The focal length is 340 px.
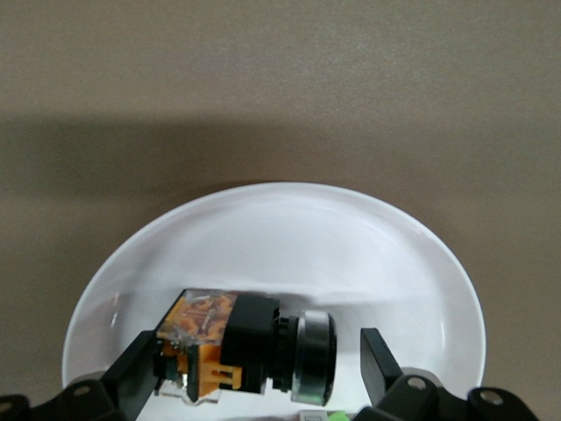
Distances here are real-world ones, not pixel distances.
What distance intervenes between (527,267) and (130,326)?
192 millimetres

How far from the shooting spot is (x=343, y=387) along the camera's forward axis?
0.563ft

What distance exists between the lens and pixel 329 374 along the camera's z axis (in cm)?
12.3

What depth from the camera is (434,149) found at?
14.5 centimetres

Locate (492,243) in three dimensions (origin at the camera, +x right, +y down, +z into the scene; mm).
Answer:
(100, 15, 161)

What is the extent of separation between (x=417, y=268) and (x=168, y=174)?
116mm

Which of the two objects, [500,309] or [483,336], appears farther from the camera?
[500,309]

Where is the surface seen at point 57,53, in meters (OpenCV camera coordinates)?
(-0.082, -0.058, 0.123)

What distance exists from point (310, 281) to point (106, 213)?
3.65 inches

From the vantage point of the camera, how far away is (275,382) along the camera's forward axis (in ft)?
0.415

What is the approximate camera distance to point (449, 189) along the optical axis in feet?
0.496

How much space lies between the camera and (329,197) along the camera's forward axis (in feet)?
0.445

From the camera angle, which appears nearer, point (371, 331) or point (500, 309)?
point (371, 331)

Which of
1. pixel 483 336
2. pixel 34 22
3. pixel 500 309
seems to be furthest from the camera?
pixel 500 309

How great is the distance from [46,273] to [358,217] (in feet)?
0.447

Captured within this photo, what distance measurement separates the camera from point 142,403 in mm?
130

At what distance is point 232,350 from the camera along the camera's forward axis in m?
0.118

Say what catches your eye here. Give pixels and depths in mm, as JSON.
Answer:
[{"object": "orange switch", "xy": [245, 345], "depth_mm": 119}]
